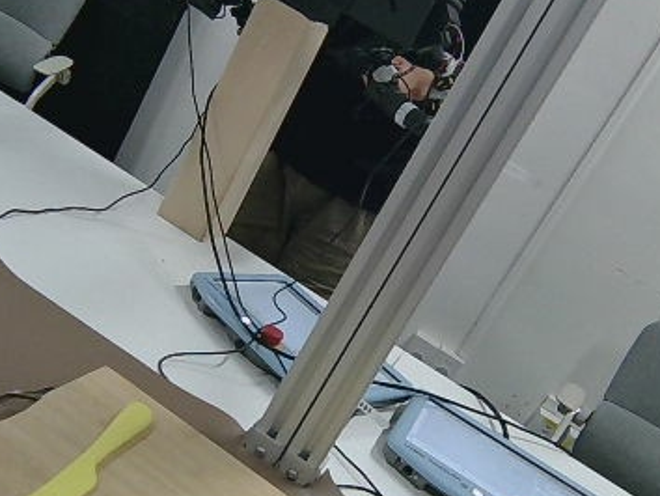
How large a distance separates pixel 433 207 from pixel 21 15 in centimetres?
229.0

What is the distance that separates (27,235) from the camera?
3.670ft

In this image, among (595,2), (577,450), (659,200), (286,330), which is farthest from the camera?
(659,200)

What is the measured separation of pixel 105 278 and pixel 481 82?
2.157 ft

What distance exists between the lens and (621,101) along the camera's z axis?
241.1cm

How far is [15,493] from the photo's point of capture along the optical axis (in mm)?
526

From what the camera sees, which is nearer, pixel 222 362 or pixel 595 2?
pixel 595 2

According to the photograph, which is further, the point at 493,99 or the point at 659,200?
the point at 659,200

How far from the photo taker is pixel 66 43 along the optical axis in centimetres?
266.9

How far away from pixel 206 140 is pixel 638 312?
160.7cm

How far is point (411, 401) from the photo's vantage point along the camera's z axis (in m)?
1.176

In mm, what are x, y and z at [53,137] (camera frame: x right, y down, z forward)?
(-485, -194, 1502)

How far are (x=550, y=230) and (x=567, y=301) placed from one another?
216mm

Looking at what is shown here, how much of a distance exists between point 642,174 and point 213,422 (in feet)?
6.514

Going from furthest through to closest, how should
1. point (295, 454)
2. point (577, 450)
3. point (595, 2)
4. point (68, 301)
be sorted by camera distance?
1. point (577, 450)
2. point (68, 301)
3. point (295, 454)
4. point (595, 2)

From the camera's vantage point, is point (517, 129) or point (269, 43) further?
point (269, 43)

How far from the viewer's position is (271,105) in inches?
53.27

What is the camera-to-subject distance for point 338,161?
1687mm

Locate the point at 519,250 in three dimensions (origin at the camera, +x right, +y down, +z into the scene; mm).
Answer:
(556, 9, 2561)

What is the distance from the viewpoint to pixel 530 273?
8.407 ft

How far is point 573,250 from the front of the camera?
2.518 meters

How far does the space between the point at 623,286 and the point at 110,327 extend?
1845 millimetres

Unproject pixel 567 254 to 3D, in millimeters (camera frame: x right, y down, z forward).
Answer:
(688, 20, 2525)
